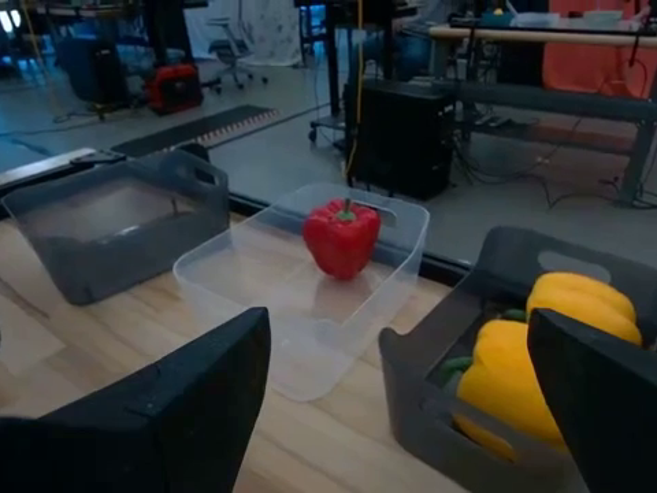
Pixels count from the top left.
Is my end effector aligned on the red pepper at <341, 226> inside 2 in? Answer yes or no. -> No.
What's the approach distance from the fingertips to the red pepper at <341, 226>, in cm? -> In the pointing direction, the distance still to close between the jaws and the red pepper at <341, 226> is 29.7 cm.
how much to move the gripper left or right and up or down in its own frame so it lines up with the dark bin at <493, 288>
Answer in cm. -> Aligning the claw with the dark bin at <493, 288> in the gripper frame takes 10.6 cm to the right and 11.8 cm down.
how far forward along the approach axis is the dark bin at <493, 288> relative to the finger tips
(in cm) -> The along-axis distance from the fingertips to the dark bin at <493, 288> works out to 26.8 cm.
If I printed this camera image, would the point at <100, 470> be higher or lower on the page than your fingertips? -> The point at <100, 470> is lower in the camera image.
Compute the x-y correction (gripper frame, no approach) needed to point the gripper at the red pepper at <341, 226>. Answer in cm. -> The alignment correction needed for the red pepper at <341, 226> in the tool frame is 3.2 cm to the left and 6.9 cm down.
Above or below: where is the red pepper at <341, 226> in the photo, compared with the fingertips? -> The red pepper at <341, 226> appears above the fingertips in the photo.
